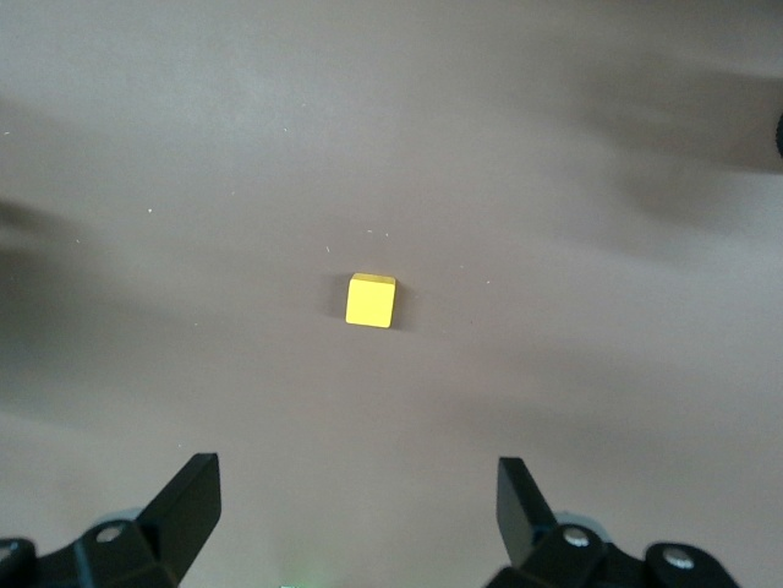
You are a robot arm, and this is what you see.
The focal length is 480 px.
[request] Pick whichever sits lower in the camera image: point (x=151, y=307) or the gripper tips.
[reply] the gripper tips
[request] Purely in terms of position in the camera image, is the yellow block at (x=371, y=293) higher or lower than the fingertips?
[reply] higher
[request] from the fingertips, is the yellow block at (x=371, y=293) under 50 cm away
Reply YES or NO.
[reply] YES
